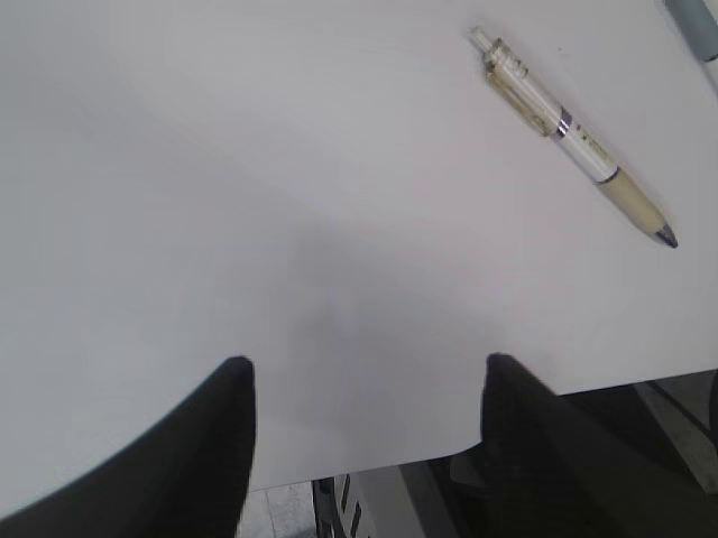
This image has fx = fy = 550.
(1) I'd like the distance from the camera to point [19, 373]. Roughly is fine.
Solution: 26 cm
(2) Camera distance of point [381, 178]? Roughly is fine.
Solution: 26 cm
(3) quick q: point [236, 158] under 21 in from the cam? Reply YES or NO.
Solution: YES
